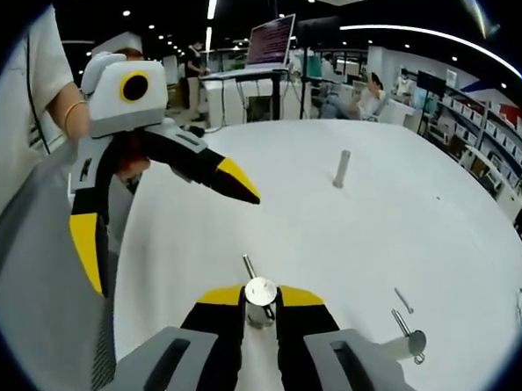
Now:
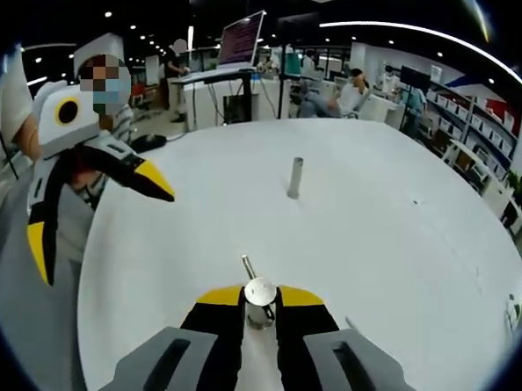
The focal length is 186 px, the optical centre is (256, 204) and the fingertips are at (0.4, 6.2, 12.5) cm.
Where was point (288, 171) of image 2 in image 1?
[334, 164]
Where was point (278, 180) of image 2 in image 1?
[319, 173]
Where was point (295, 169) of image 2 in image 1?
[342, 161]
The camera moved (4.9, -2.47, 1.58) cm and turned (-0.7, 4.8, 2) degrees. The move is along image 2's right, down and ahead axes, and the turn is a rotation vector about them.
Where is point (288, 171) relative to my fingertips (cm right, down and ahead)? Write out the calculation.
Match in image 1: (334, 164)
Lens distortion: too large to triangulate
Depth by eye ≈ 33.3 cm
Right of the camera ≈ 5.9 cm
Down from the camera ≈ -6.0 cm
From the fingertips = (right, down, depth) - fingertips = (5.9, -6.0, 33.3) - (0.4, 6.2, 12.5) = (5.5, -12.2, 20.8) cm
Would the fingertips close on that exact spot? no
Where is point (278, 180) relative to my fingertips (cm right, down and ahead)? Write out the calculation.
Match in image 1: (319, 173)
Lens distortion: too large to triangulate
Depth by eye ≈ 31.0 cm
Right of the camera = (x - centre x) × depth / focal length = (278 - 256) × 31.0 / 186 = 3.7 cm
Down from the camera = (y - centre y) × depth / focal length = (180 - 204) × 31.0 / 186 = -4.0 cm
From the fingertips = (right, down, depth) - fingertips = (3.7, -4.0, 31.0) - (0.4, 6.2, 12.5) = (3.3, -10.2, 18.5) cm
Would the fingertips close on that exact spot? no
